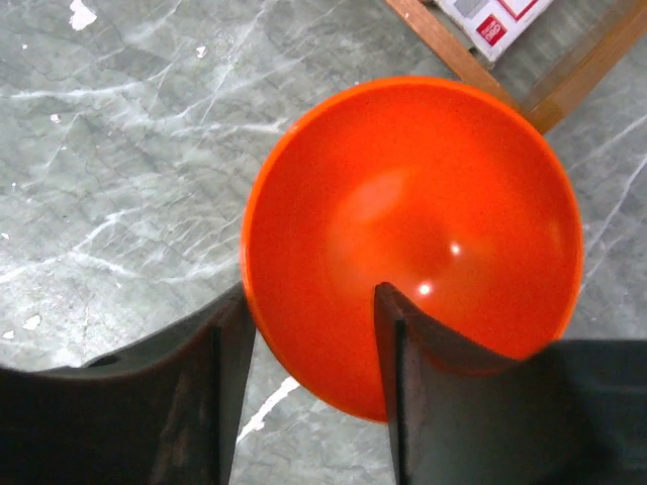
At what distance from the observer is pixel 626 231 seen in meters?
0.193

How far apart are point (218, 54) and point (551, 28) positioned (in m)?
0.153

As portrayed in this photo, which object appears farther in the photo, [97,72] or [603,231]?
[603,231]

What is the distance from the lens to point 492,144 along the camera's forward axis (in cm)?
13.7

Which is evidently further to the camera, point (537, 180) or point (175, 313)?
point (175, 313)

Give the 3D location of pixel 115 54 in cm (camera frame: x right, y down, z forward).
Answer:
(-9.4, -8.1, 17.2)

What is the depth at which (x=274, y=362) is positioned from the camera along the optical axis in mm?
179

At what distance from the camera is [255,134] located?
177 mm

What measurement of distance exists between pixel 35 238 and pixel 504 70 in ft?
0.732

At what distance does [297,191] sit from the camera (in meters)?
0.137

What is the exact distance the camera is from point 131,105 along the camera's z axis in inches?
6.79

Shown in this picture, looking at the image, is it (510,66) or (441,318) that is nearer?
(441,318)

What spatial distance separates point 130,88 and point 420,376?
16.8cm

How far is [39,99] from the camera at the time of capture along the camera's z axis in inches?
6.67

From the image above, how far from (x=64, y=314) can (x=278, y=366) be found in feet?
0.315

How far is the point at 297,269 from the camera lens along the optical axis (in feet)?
0.474

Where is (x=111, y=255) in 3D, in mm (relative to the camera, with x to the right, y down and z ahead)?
(-96, 7, 173)
